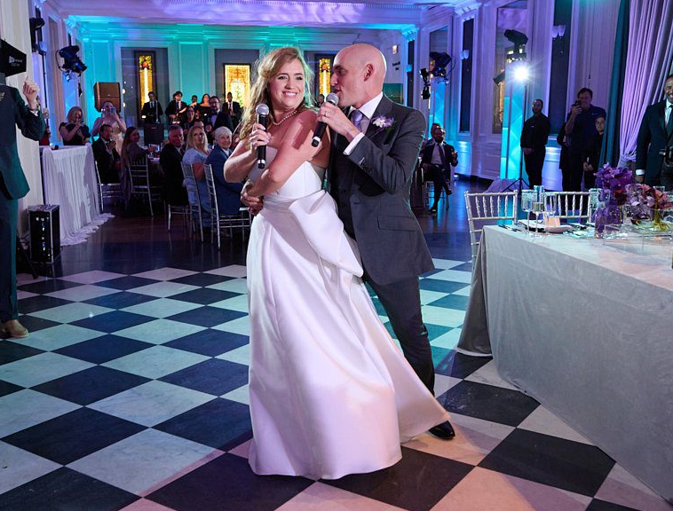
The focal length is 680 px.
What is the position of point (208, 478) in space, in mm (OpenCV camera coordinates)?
(-493, 859, 2646)

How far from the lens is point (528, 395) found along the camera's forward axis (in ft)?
11.3

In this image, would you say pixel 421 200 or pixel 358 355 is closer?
pixel 358 355

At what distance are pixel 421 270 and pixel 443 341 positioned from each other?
1585 mm

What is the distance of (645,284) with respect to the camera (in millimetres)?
2512

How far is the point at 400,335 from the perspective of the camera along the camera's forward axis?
2.91 meters

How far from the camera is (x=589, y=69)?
10.4 m

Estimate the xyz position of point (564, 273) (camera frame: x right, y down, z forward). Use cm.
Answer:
(101, 8, 302)

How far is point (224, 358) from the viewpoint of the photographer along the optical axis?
3991 millimetres

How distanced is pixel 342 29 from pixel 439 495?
71.5 ft

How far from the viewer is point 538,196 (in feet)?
11.2

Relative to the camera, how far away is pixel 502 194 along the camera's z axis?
14.7ft

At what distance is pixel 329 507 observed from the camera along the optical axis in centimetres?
243

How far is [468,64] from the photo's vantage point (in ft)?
50.1

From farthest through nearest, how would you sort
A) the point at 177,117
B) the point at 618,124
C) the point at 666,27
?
the point at 177,117, the point at 618,124, the point at 666,27

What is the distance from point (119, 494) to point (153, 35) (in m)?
21.3

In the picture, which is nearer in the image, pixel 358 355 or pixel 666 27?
pixel 358 355

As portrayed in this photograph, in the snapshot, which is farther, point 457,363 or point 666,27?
point 666,27

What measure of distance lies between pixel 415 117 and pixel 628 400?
1.38m

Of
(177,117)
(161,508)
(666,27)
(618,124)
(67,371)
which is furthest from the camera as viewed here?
(177,117)

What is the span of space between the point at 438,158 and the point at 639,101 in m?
3.36

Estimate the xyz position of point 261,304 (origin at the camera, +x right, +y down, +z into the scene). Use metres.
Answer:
(-0.28, 0.18, 2.53)

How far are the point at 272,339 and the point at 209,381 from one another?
1.23 metres
